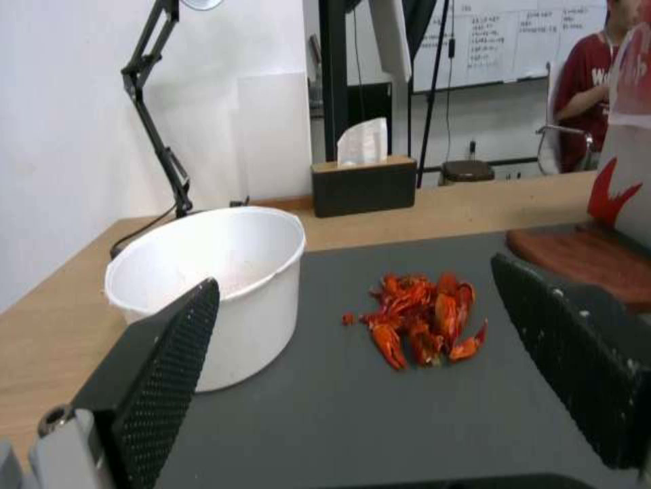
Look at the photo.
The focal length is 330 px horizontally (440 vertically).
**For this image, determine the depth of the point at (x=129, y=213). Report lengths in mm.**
824 millimetres

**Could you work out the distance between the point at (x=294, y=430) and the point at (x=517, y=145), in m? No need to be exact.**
3.09 metres

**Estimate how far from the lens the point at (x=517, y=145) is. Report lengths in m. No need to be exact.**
2.78 metres

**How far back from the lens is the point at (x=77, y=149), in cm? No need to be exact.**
76 centimetres

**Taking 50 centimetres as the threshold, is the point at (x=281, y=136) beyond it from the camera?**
yes

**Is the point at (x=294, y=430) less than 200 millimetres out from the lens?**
no

